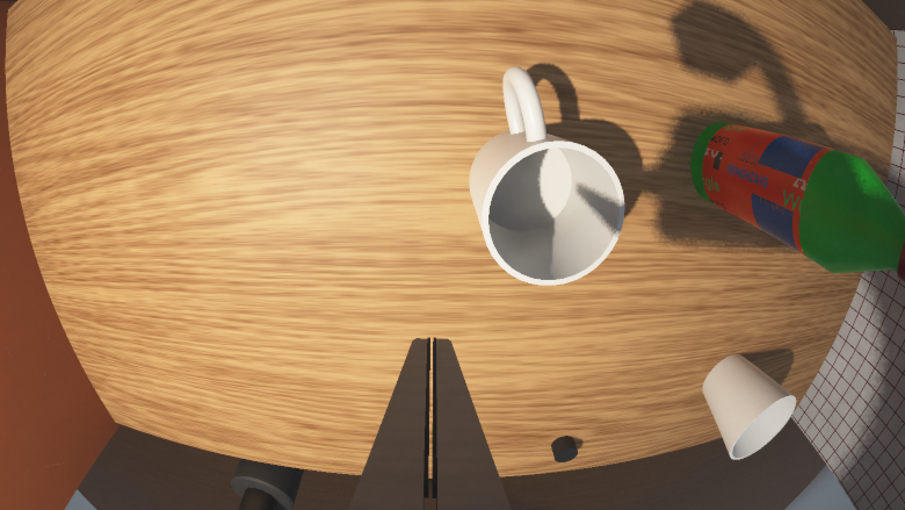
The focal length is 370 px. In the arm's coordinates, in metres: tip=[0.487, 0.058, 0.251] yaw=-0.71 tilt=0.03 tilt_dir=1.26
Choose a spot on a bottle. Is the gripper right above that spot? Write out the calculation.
Bottle: at (810, 200)
Spot straight below the gripper: (436, 193)
Gap right in the image ≈ 0.187 m
Gap up in the image ≈ 0.042 m
Image right, in the arm's axes = (cos(yaw), sin(yaw)) = (cos(-0.71), sin(-0.71)) = (0.758, -0.652)
Image up, in the arm's axes = (-sin(yaw), cos(yaw)) = (0.652, 0.758)
Move = gap right × image right + gap up × image up = 0.187 × (0.758, -0.652) + 0.042 × (0.652, 0.758) = (0.169, -0.090) m
Goal = tip + move = (0.487, 0.058) + (0.169, -0.090) = (0.656, -0.032) m
Distance to move = √(0.169² + (-0.090)²) = 0.191 m
Lined up (within 0.02 m)? 0.191 ≥ 0.02, so no
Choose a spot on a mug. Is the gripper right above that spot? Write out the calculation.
Mug: at (543, 195)
Spot straight below the gripper: (436, 193)
Gap right in the image ≈ 0.070 m
Gap up in the image ≈ 0.002 m
Image right, in the arm's axes = (cos(yaw), sin(yaw)) = (cos(-0.71), sin(-0.71)) = (0.758, -0.652)
Image up, in the arm's axes = (-sin(yaw), cos(yaw)) = (0.652, 0.758)
Move = gap right × image right + gap up × image up = 0.070 × (0.758, -0.652) + 0.002 × (0.652, 0.758) = (0.054, -0.044) m
Goal = tip + move = (0.487, 0.058) + (0.054, -0.044) = (0.541, 0.014) m
Distance to move = √(0.054² + (-0.044)²) = 0.070 m
Lined up (within 0.02 m)? 0.070 ≥ 0.02, so no
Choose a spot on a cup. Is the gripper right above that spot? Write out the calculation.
Cup: at (744, 402)
Spot straight below the gripper: (436, 193)
Gap right in the image ≈ 0.294 m
Gap up in the image ≈ -0.159 m
Image right, in the arm's axes = (cos(yaw), sin(yaw)) = (cos(-0.71), sin(-0.71)) = (0.758, -0.652)
Image up, in the arm's axes = (-sin(yaw), cos(yaw)) = (0.652, 0.758)
Move = gap right × image right + gap up × image up = 0.294 × (0.758, -0.652) + (-0.159) × (0.652, 0.758) = (0.119, -0.312) m
Goal = tip + move = (0.487, 0.058) + (0.119, -0.312) = (0.606, -0.254) m
Distance to move = √(0.119² + (-0.312)²) = 0.334 m
Lined up (within 0.02 m)? 0.334 ≥ 0.02, so no
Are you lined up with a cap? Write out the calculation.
Cap: at (564, 449)
Spot straight below the gripper: (436, 193)
Gap right in the image ≈ 0.133 m
Gap up in the image ≈ -0.245 m
Image right, in the arm's axes = (cos(yaw), sin(yaw)) = (cos(-0.71), sin(-0.71)) = (0.758, -0.652)
Image up, in the arm's axes = (-sin(yaw), cos(yaw)) = (0.652, 0.758)
Move = gap right × image right + gap up × image up = 0.133 × (0.758, -0.652) + (-0.245) × (0.652, 0.758) = (-0.059, -0.272) m
Goal = tip + move = (0.487, 0.058) + (-0.059, -0.272) = (0.428, -0.214) m
Distance to move = √((-0.059)² + (-0.272)²) = 0.278 m
Lined up (within 0.02 m)? 0.278 ≥ 0.02, so no
